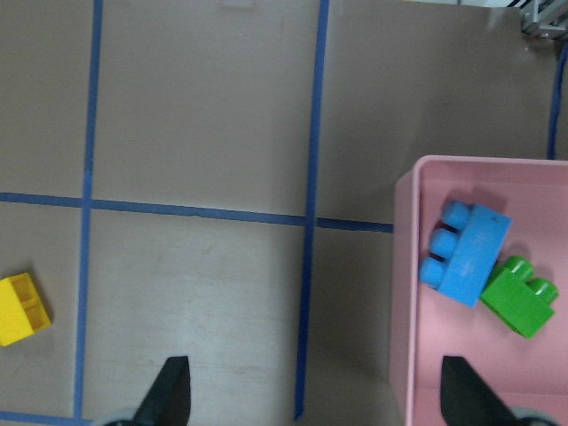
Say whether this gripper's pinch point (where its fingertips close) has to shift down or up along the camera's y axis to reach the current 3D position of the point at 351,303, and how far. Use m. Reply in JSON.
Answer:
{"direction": "down", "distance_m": 0.037}

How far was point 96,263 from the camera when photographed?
0.442 metres

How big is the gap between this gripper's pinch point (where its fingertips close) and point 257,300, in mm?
284

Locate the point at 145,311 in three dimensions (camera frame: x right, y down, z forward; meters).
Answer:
(-0.151, 0.104, 0.442)

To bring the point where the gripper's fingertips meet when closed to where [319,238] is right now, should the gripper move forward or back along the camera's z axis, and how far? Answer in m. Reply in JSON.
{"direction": "forward", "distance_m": 0.276}

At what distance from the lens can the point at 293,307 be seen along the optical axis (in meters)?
0.438

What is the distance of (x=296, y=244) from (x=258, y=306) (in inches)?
3.06

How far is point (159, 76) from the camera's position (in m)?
0.438

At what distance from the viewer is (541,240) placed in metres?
0.428

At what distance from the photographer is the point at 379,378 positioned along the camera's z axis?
43.6 cm

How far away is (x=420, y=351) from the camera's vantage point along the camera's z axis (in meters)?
0.433

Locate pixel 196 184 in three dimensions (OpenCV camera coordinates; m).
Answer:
(-0.096, -0.033, 0.438)

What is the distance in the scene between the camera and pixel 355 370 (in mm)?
437

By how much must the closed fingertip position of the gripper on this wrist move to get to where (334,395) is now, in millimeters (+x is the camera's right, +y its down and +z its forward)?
(38, 135, 278)

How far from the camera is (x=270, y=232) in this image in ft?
1.434

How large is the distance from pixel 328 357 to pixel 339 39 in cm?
33.6

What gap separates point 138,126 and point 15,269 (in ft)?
0.672

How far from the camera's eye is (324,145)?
434 millimetres

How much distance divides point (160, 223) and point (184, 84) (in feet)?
0.491

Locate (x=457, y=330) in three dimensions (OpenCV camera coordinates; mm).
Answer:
(180, 122, 432)

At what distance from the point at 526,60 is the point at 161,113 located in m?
0.388

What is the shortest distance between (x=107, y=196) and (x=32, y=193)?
8.3 centimetres
